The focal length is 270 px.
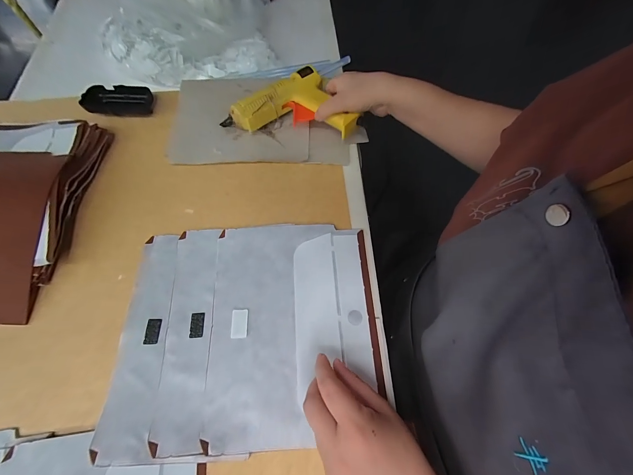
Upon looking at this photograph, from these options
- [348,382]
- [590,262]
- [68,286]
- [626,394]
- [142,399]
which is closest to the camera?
[626,394]

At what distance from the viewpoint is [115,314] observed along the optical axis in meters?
0.33

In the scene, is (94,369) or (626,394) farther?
(94,369)

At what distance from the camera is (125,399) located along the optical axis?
29.3cm

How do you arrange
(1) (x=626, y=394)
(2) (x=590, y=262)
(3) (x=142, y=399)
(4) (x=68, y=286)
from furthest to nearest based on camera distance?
(4) (x=68, y=286) > (3) (x=142, y=399) > (2) (x=590, y=262) > (1) (x=626, y=394)

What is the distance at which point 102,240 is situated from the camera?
0.37 m

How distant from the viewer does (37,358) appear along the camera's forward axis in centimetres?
31.4

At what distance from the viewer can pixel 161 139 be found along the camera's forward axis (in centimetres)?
44.1

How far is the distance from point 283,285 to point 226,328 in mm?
84

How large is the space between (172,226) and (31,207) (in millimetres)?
189

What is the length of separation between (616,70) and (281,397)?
1.297 feet

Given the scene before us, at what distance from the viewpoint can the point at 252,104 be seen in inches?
16.14

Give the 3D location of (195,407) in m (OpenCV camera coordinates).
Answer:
(-0.130, 0.184, 0.289)

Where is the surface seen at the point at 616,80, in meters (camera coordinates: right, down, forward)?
(0.203, -0.106, 0.181)

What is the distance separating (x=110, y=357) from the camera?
313 mm

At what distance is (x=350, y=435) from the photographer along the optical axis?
0.694 feet

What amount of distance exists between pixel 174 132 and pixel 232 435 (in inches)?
17.40

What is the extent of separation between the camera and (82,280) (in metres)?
0.35

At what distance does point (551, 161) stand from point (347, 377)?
0.823ft

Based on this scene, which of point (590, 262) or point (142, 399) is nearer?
point (590, 262)

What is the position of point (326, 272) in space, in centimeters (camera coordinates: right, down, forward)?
(1.4, 4.7, 35.1)

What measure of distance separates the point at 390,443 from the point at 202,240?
30.8cm
